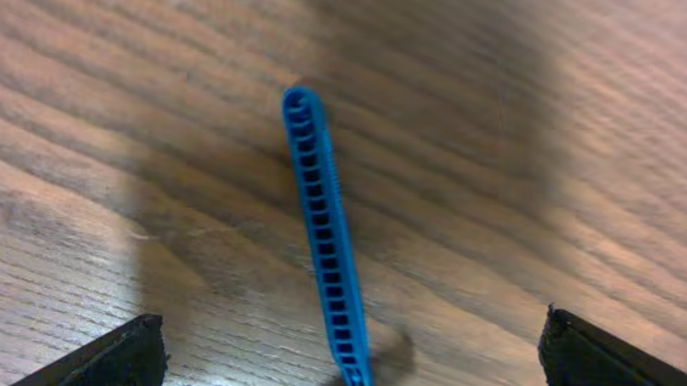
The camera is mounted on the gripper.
How far does the camera sit from the surface at <459, 312>? Tell me briefly.
=> In camera coordinates, the surface at <459, 312> has a depth of 13.7 cm.
How far does the camera sit from the surface at <129, 169>? Tell me briefly.
=> In camera coordinates, the surface at <129, 169> has a depth of 11.8 cm.
How far does the camera sit from the surface at <403, 130>? Tell me briefly.
=> In camera coordinates, the surface at <403, 130> has a depth of 13.2 cm.
How far does the camera sit from the surface at <324, 254>? Tell me briefly.
=> In camera coordinates, the surface at <324, 254> has a depth of 12.2 cm.
How far does the camera sit from the surface at <551, 154>? Tell me briefly.
=> In camera coordinates, the surface at <551, 154> has a depth of 14.1 cm.
How far does the camera sit from the surface at <518, 353>? Tell me briefly.
=> In camera coordinates, the surface at <518, 353> has a depth of 14.1 cm.
So how far away from us is the surface at <548, 40> in this picture? Tell me briefly.
=> Relative to the camera, the surface at <548, 40> sits at a depth of 14.0 cm.
